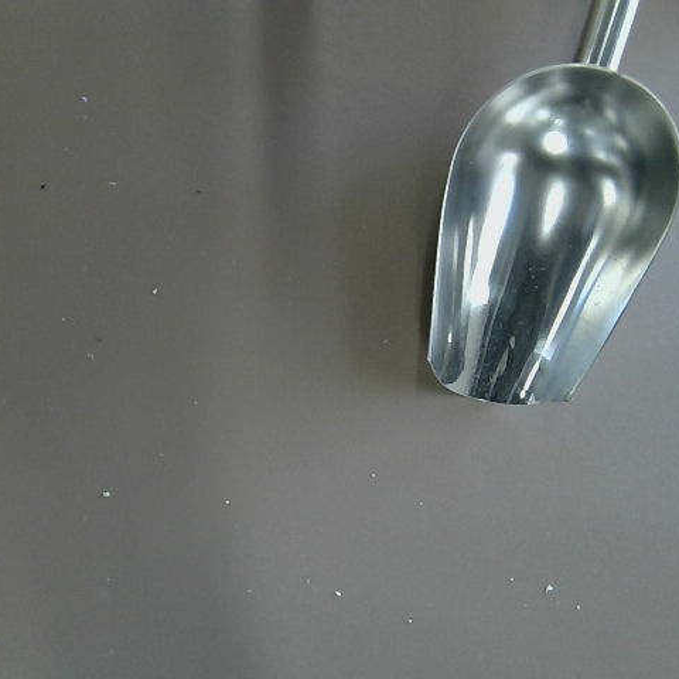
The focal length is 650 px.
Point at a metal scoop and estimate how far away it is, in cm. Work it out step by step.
Location: (566, 176)
Edges: (450, 169), (665, 231)
Apparent size = sqrt((665 - 450)^2 + (231 - 169)^2) = 224 px
True size ≈ 9.8 cm
Distance = focal length * true size / apparent size = 650 * 9.8 / 224 = 28.4 cm
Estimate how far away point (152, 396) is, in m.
0.303
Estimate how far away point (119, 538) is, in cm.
30.5
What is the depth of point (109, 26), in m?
0.295
